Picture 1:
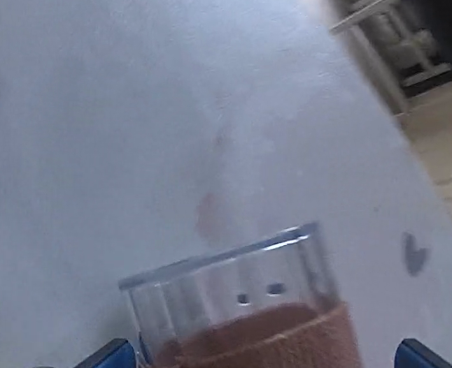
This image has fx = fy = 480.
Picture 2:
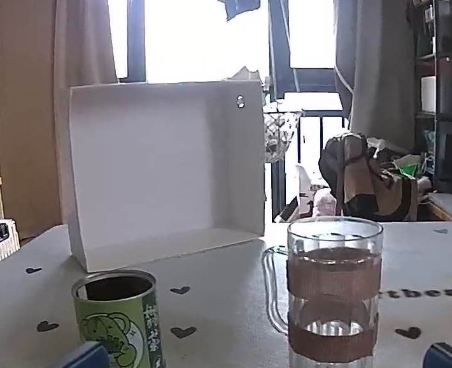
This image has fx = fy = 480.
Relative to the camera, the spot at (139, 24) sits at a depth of 284.4 centimetres.
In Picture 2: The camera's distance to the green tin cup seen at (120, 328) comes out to 35.8 centimetres.
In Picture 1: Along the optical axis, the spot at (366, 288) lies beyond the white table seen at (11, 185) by 9.3 centimetres.
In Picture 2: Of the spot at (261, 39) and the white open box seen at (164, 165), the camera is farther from the spot at (261, 39).
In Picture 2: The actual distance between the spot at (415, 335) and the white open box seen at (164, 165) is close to 49.1 centimetres.
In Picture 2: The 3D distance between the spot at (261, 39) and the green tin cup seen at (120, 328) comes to 264.7 centimetres.
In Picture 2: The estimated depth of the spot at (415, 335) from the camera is 42.5 centimetres.
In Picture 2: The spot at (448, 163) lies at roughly 208.2 centimetres from the camera.
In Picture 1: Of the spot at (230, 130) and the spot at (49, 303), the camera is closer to the spot at (49, 303).
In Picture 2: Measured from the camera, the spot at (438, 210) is 190.4 centimetres away.
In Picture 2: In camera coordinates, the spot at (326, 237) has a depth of 34.9 centimetres.
